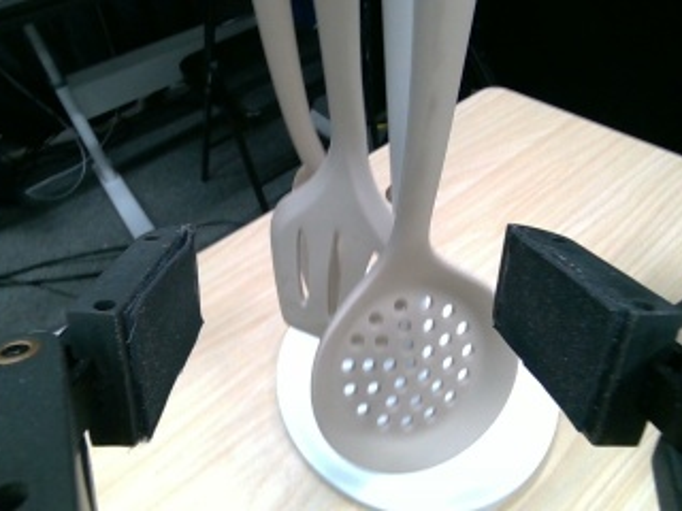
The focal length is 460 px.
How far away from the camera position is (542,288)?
95mm

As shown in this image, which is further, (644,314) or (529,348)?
(529,348)

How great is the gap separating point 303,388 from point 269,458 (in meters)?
0.055

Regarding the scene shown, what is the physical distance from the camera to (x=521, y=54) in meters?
1.441

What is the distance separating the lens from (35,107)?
1630 mm

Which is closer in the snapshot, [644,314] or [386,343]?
[644,314]

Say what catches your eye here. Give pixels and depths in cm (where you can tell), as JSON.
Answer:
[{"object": "beige slotted spatula", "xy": [325, 250]}, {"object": "spoon", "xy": [412, 369], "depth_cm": 22.0}]

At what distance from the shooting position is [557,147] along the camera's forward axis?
55.0 cm

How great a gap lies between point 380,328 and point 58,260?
58.10 inches

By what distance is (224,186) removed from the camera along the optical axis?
1565 millimetres

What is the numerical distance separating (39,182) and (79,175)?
0.536ft

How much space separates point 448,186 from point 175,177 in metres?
1.335

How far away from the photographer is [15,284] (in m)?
1.331

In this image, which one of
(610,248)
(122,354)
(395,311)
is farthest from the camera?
(610,248)

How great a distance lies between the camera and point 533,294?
0.324 ft

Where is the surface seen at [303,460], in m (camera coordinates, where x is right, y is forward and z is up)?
(-0.027, 0.327, -0.146)

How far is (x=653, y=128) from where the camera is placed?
1271 millimetres

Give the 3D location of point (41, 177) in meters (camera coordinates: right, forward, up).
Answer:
(-1.136, 1.688, 0.295)
